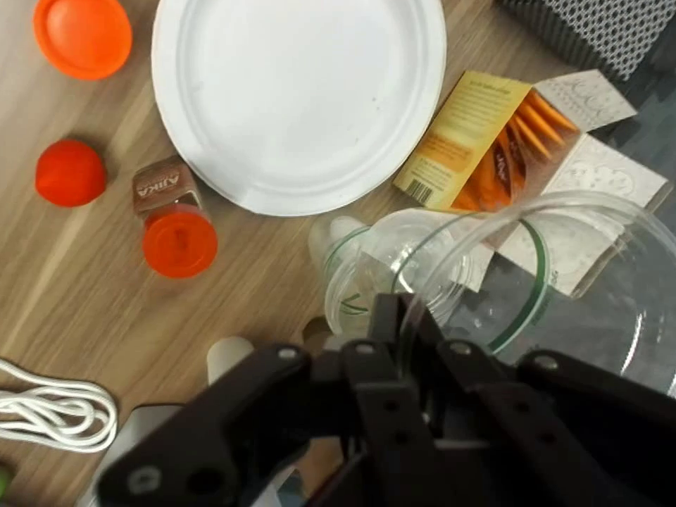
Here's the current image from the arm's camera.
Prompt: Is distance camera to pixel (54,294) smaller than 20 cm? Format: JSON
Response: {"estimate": false}

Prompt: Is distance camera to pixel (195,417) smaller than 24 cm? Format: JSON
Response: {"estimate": true}

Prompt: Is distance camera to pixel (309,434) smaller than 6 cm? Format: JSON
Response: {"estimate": false}

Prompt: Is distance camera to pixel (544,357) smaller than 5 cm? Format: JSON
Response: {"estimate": false}

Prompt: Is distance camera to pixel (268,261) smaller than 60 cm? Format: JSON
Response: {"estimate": true}

